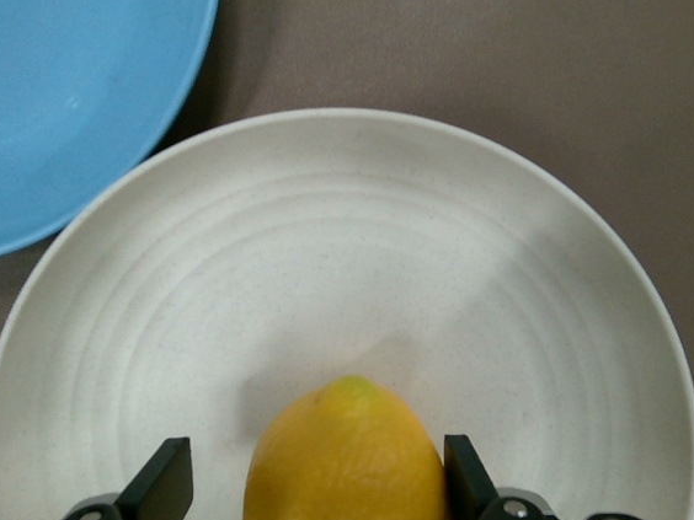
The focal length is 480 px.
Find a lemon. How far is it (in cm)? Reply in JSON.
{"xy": [347, 488], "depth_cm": 12.1}
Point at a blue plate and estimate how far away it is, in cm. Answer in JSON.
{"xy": [76, 69], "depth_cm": 15.7}
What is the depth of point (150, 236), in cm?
14.9
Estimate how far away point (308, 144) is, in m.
0.141
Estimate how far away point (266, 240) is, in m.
0.157
